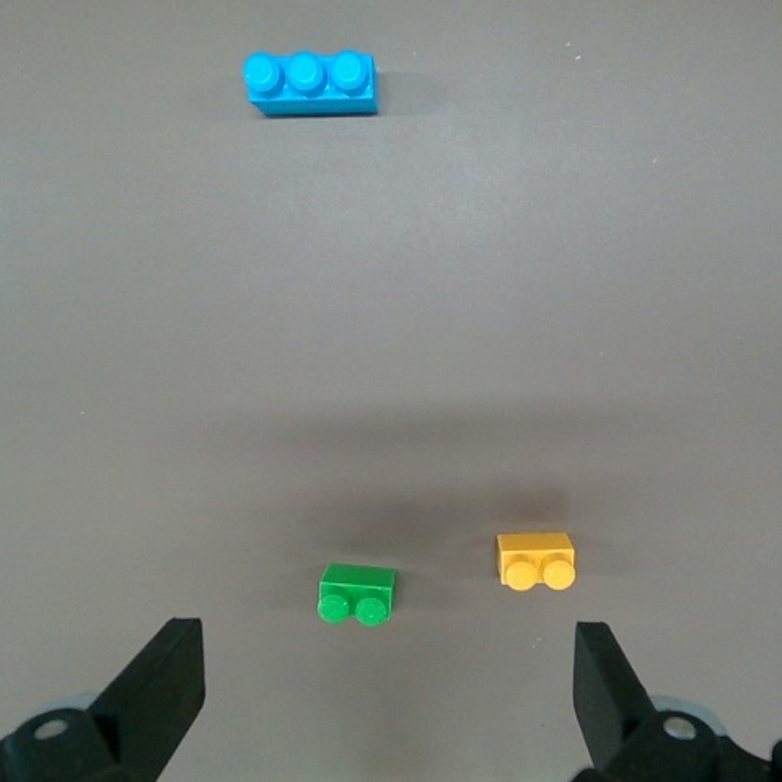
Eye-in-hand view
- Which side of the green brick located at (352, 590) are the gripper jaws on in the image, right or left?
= right
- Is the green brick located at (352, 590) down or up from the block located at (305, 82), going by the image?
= down
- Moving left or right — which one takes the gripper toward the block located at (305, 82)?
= left
